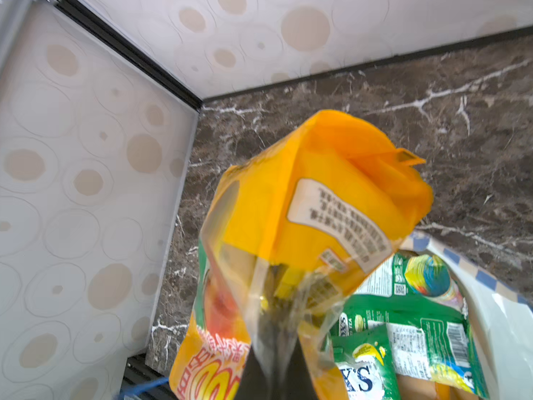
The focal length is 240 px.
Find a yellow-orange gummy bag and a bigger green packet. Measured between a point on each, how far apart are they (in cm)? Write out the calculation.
Yellow-orange gummy bag: pixel (313, 212), depth ≈ 7.5 cm
Bigger green packet: pixel (409, 296), depth ≈ 27.0 cm
Offset across the image ≈ 17.3 cm
Depth offset = 27.0 - 7.5 = 19.5 cm
Total distance = sqrt(offset across the image^2 + depth offset^2) = sqrt(17.3^2 + 19.5^2) = 26.1 cm
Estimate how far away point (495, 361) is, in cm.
22.0
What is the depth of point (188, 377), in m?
0.126
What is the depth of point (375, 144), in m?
0.089
